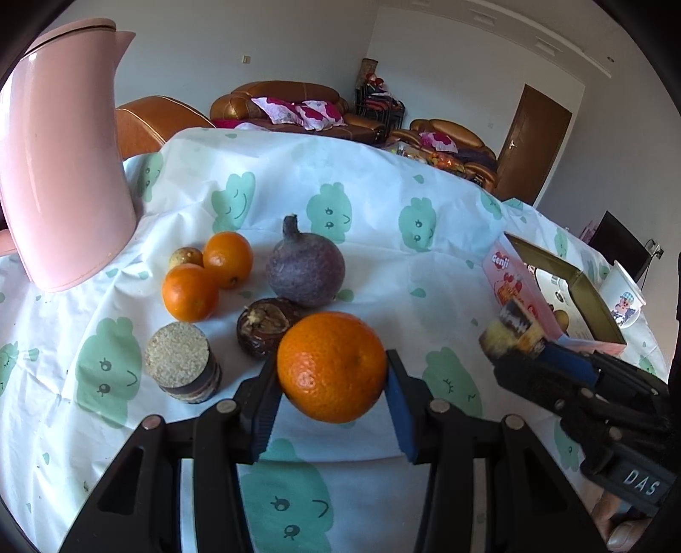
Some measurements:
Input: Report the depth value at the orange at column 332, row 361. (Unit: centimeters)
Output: 9.0 centimeters
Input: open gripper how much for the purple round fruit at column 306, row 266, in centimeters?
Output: 4.6 centimeters
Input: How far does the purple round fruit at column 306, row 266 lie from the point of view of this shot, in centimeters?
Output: 14.6 centimeters
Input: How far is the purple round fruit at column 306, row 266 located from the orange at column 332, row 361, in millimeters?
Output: 70 millimeters
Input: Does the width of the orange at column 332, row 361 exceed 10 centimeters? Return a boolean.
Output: False
